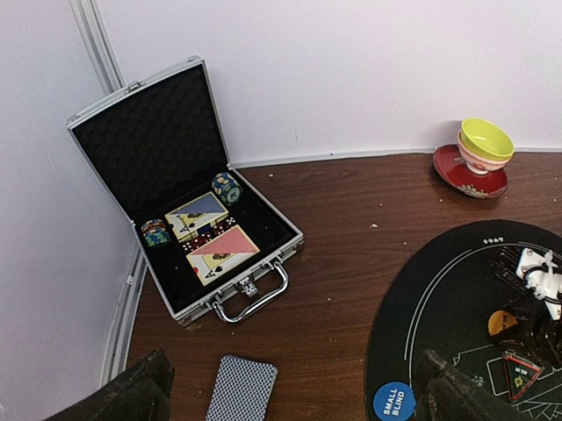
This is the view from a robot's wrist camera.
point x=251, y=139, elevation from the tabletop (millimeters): 45
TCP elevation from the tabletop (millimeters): 242
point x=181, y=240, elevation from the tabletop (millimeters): 28
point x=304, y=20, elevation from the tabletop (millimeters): 260
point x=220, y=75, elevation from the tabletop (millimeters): 183
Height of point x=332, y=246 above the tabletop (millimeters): 0
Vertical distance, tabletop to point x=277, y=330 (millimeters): 0
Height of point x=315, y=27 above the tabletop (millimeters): 248
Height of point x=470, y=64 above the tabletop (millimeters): 187
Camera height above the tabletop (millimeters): 347
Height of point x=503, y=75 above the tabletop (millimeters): 172
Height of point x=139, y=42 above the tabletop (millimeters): 278
